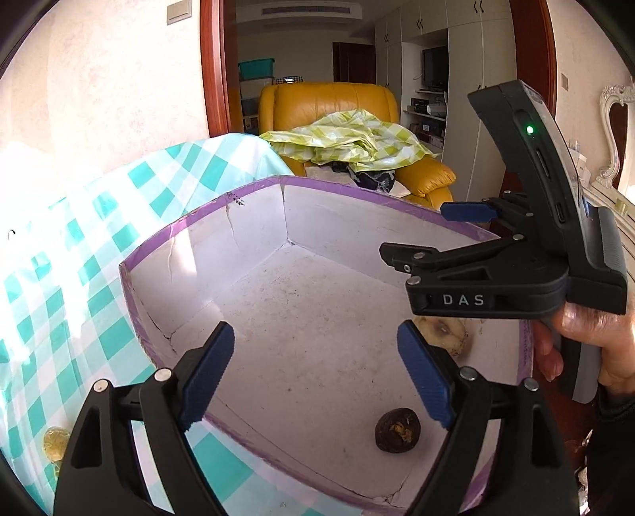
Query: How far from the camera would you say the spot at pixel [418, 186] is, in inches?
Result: 37.4 in
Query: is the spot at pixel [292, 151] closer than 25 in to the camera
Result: nope
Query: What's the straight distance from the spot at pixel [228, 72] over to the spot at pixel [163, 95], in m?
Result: 0.222 m
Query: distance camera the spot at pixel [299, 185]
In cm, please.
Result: 31.7 cm
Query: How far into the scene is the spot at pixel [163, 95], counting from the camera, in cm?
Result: 53.1 cm
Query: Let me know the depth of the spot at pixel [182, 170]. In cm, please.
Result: 44.4 cm
